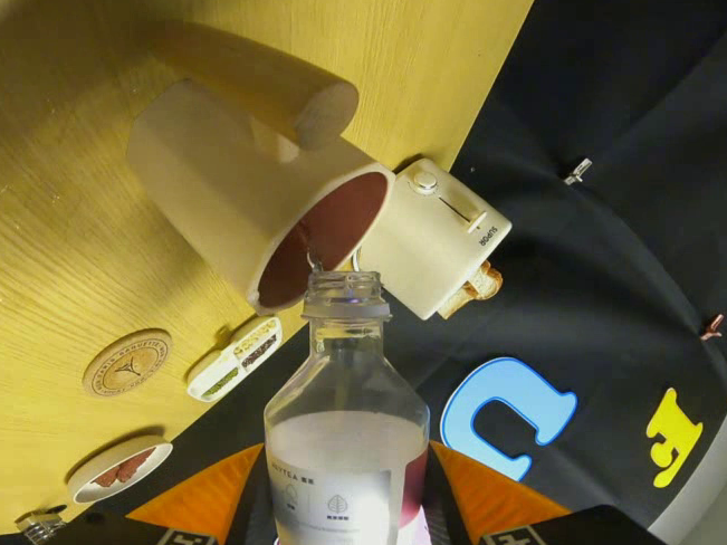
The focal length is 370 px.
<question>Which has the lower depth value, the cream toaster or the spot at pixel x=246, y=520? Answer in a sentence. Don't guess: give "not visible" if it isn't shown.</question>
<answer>Depth-wise, of the cream toaster and the spot at pixel x=246, y=520, the nearer is the spot at pixel x=246, y=520.</answer>
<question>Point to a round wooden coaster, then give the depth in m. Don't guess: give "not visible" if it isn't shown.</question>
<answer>x=127, y=363, 0.25 meters</answer>
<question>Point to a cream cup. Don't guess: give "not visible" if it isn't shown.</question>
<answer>x=255, y=191</answer>
